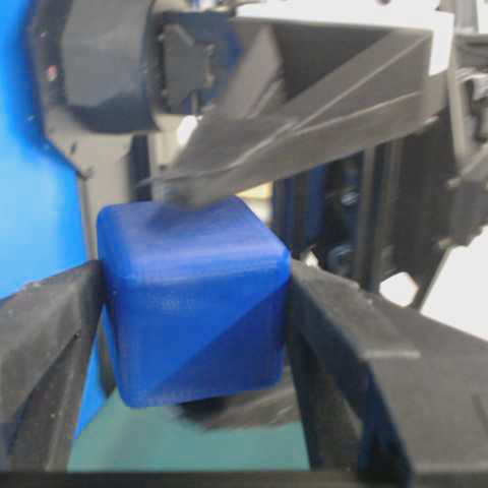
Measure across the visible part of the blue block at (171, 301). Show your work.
Physical size ≈ 3.7 cm
Endpoints: (107, 308), (284, 290)
Size in the image = sqrt((284 - 107)^2 + (308 - 290)^2) = 178 px
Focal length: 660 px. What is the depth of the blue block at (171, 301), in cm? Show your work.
Distance from the camera = focal length * physical size / size in the image = 660 * 3.7 / 178 = 13.7 cm
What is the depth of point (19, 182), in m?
0.54
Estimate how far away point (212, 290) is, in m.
0.13
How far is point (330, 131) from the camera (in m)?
0.12
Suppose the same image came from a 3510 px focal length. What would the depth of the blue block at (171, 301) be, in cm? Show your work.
Distance from the camera = focal length * physical size / size in the image = 3510 * 3.7 / 178 = 73.0 cm
